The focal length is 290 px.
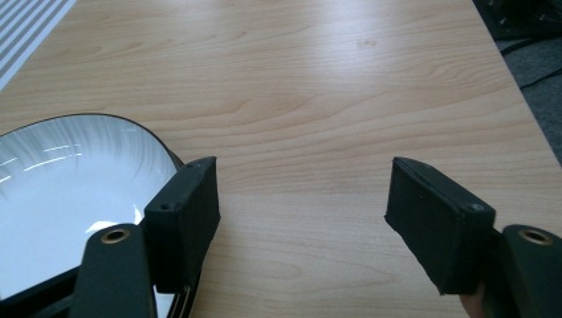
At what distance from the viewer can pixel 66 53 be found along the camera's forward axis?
0.32 meters

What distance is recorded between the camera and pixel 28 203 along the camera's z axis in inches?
7.15

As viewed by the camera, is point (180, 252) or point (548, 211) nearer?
point (180, 252)

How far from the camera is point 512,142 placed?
7.11 inches

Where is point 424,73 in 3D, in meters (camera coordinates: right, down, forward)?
(0.112, -0.066, 0.223)

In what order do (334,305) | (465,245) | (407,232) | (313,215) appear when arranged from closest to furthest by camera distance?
(465,245) < (407,232) < (334,305) < (313,215)

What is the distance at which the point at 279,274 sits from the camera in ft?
0.52

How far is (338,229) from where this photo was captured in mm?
168

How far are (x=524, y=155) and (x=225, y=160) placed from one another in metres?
0.19

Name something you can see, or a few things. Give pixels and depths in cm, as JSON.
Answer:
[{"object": "plate", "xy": [65, 179], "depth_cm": 18.6}]

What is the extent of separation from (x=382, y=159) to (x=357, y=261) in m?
0.07

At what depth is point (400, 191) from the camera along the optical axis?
93 mm

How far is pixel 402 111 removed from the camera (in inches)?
8.14

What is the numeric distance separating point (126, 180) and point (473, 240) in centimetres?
18.2

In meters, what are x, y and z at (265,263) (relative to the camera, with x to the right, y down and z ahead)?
(-0.008, 0.060, 0.164)

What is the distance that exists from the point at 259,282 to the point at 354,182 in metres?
0.08

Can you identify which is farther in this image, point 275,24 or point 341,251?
point 275,24

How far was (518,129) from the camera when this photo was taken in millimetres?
185
